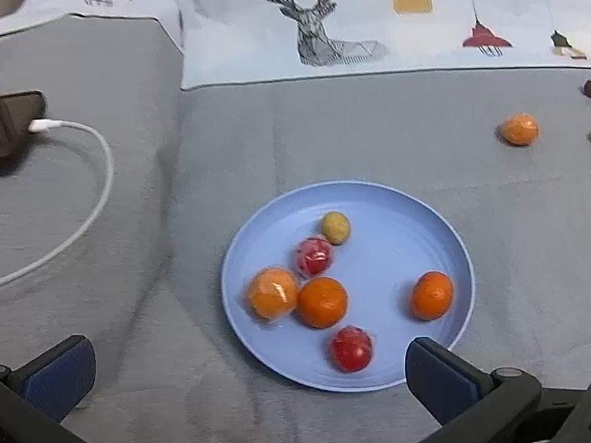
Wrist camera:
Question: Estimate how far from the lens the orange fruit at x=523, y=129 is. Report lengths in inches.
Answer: About 17.8 inches

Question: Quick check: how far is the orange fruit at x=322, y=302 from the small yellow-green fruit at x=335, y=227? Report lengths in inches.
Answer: About 3.1 inches

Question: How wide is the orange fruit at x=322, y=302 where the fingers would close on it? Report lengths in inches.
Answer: About 1.5 inches

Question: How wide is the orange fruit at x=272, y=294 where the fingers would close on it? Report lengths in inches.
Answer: About 1.5 inches

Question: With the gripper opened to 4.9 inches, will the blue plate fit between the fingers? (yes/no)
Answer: No

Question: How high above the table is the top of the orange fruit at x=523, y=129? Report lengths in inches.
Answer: About 0.9 inches

